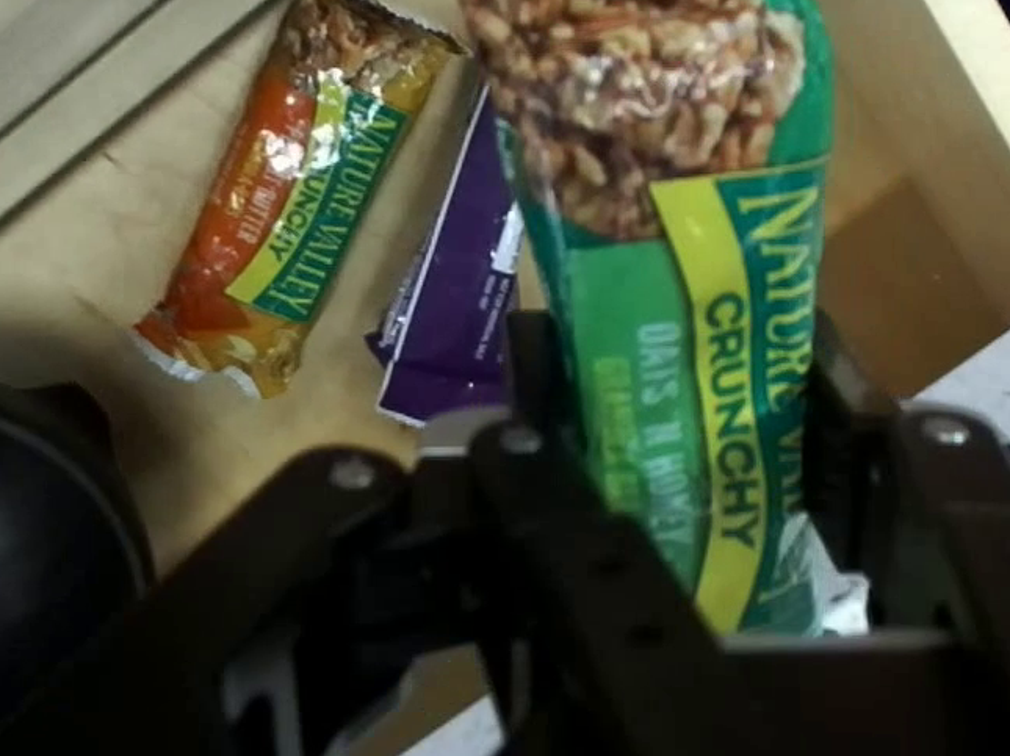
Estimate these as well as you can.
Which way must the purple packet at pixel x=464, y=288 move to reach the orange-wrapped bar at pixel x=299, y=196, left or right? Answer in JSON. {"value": "left"}
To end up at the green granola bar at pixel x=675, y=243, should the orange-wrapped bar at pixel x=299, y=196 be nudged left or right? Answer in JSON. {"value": "right"}
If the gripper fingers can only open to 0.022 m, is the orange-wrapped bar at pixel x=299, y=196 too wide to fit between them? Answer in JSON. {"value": true}
